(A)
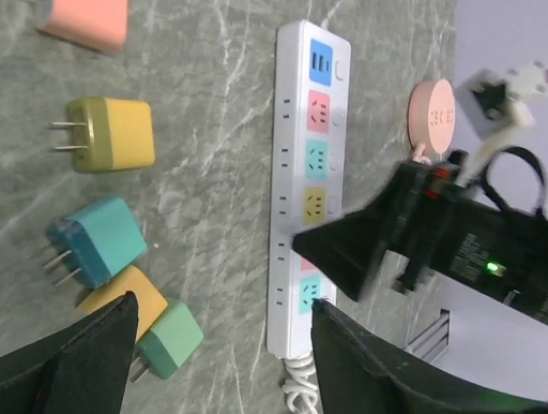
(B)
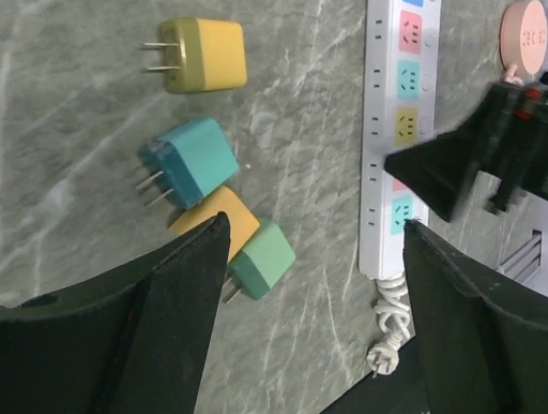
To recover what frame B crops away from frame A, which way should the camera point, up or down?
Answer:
up
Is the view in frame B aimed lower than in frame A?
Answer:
yes
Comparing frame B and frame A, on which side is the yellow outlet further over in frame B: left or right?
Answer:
right
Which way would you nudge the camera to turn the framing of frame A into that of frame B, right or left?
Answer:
left
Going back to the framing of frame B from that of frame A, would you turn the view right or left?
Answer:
left
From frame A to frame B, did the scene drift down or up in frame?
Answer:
up
